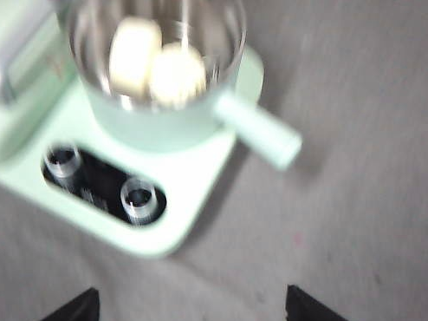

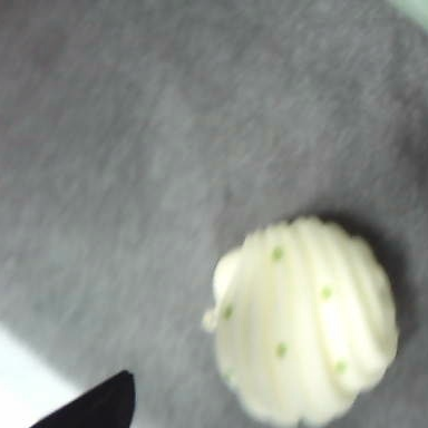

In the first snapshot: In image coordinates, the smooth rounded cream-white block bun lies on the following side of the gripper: left.
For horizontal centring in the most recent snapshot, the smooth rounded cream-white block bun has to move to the left.
